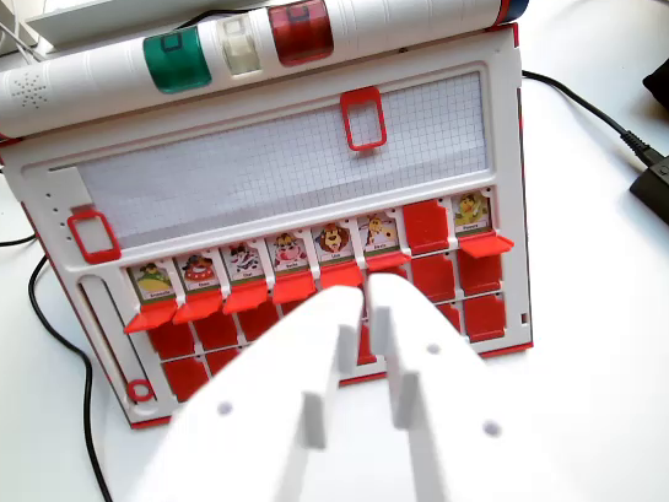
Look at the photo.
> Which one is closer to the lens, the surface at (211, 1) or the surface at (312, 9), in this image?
surface at (312, 9)
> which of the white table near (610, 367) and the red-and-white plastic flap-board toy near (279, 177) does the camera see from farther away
white table
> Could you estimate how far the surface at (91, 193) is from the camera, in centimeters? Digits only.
25.4
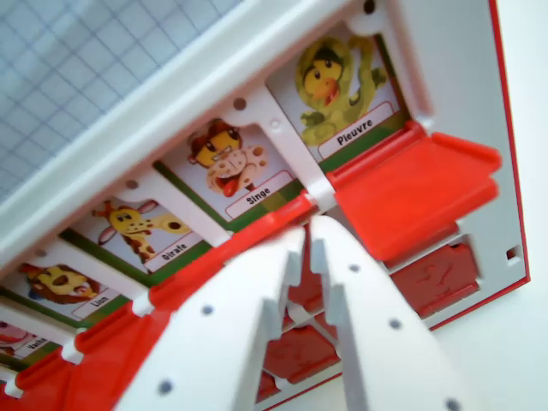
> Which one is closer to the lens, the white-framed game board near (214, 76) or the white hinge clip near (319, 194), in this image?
white-framed game board
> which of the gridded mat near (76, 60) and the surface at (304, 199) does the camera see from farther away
surface at (304, 199)
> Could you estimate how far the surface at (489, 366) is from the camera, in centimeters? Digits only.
12.2
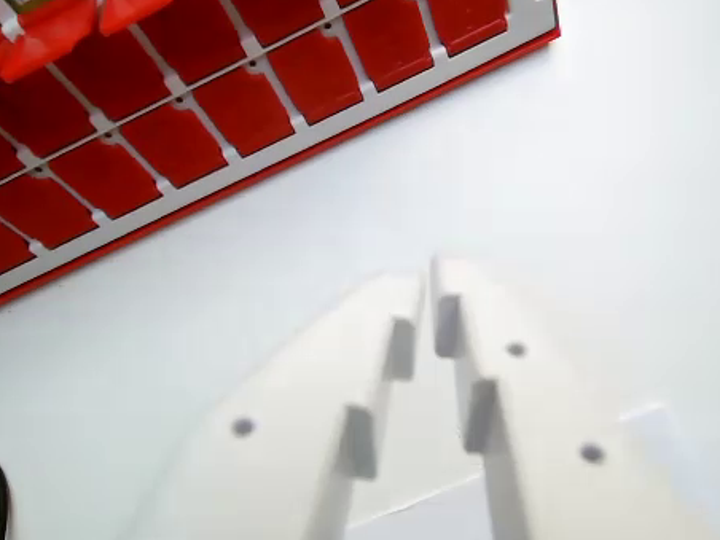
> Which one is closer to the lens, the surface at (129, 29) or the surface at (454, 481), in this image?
surface at (129, 29)
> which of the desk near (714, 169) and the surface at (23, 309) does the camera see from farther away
surface at (23, 309)
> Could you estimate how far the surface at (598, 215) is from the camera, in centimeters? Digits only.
22.3
